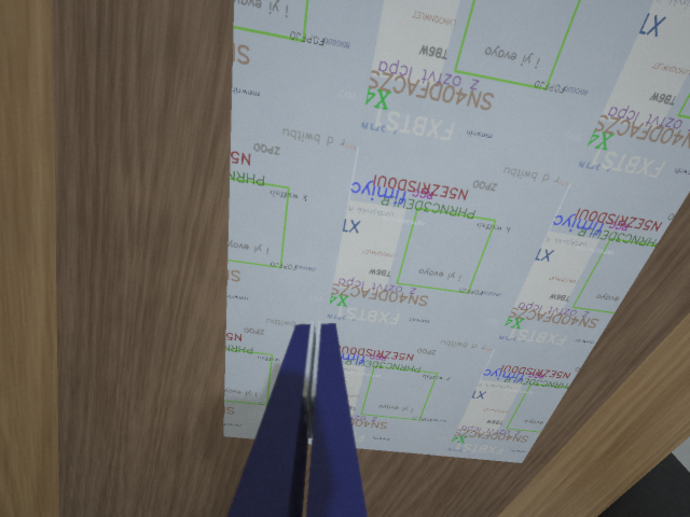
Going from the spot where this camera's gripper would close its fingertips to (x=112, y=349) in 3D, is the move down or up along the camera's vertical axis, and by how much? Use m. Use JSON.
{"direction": "down", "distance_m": 0.025}

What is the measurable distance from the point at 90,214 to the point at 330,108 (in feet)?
0.396

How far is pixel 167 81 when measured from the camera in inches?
5.49

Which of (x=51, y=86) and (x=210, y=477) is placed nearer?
(x=51, y=86)

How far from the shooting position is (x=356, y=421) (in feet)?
0.753

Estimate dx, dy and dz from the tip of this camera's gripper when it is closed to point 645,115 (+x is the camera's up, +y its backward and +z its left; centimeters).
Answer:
(8.7, -3.5, -13.5)

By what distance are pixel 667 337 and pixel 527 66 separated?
0.181m

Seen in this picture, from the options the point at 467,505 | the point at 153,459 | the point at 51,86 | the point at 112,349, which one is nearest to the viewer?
the point at 51,86

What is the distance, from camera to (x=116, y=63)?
136 millimetres

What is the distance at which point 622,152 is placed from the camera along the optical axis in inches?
6.13

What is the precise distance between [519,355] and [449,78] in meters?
0.158

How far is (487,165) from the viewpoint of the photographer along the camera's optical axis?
15.7cm

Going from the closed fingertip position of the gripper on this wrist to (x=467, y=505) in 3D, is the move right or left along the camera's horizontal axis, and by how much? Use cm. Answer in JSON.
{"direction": "right", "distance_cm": 10.4}

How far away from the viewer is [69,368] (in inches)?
8.05

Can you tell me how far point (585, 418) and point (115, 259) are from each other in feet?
0.978

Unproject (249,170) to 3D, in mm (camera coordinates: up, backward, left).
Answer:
(39, -156, 42)

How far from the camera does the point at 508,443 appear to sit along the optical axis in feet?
0.797

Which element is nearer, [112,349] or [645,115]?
[645,115]

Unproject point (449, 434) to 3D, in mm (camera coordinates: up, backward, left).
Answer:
(-119, -237, -70)

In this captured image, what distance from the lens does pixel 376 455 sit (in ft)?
0.806

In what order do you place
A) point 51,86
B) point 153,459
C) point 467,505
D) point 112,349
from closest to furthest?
point 51,86 < point 112,349 < point 153,459 < point 467,505

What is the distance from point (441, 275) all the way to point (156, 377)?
0.175 metres

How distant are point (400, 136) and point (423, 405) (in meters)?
0.165

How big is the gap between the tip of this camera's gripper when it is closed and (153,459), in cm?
21.0

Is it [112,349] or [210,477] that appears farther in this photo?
[210,477]

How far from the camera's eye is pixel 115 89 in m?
0.140

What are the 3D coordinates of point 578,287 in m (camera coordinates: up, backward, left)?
(-0.015, -0.187, -0.124)
